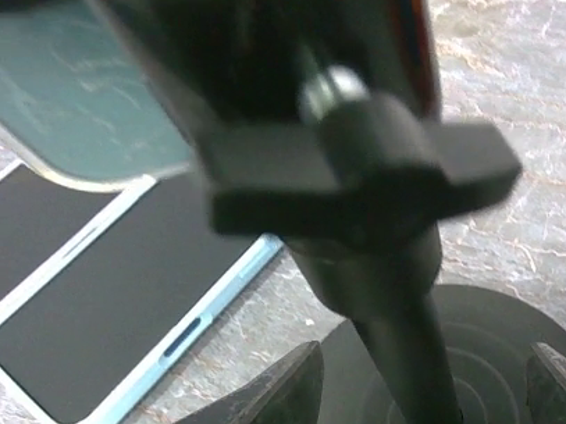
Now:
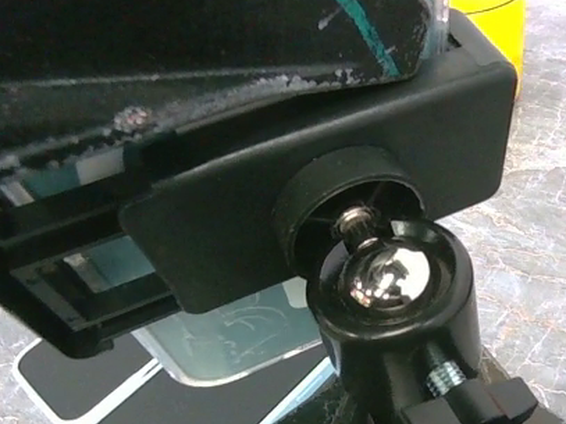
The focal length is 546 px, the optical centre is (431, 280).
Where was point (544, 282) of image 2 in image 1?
[529, 129]
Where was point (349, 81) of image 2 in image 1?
out of view
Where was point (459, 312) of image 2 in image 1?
moved
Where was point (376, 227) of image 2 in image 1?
moved
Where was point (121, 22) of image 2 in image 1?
out of view
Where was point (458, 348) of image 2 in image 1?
moved
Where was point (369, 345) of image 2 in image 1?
moved
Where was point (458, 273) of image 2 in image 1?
moved
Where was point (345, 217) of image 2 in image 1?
out of view
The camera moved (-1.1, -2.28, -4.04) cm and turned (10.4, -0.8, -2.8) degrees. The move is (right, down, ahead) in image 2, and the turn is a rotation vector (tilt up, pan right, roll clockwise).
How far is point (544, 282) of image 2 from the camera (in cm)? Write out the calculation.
Match in image 1: (529, 129)
Lens distortion: small
Corrected for the turn = (529, 129) rotated by (-10.4, 0.8, 2.8) degrees = (538, 236)
Disparity in y = 236 - 282 = -46 px
Pixels from centre = 236 - 280 = -44 px
Depth = (focal length * move down - pixels from centre * move ahead) / disparity = (546 * (-2.28) - (-44) * (-4.04)) / (-46) = (-1244.88 - 177.76) / (-46) = -1422.64 / (-46) = 30.9 cm
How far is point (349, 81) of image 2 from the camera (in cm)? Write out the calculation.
Match in image 1: out of view, so can't triangulate
Estimated depth ≈ 8.3 cm
